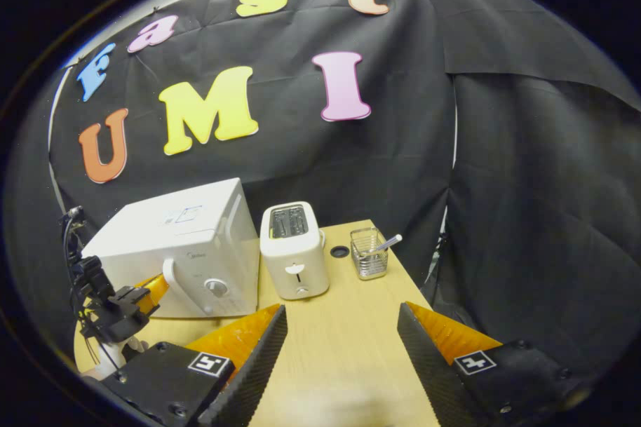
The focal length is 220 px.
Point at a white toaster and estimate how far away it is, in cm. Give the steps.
Location: (292, 238)
Opposite edges: (262, 253), (322, 247)
Size in the image = √((322 − 262)² + (253 − 247)²) = 60 px
Actual size ≈ 12.3 cm
Distance from the camera = focal length × actual size / size in the image = 220 × 12.3 / 60 = 45.1 cm
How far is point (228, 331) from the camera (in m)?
0.100
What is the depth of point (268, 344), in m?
0.100
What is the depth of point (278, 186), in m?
0.773
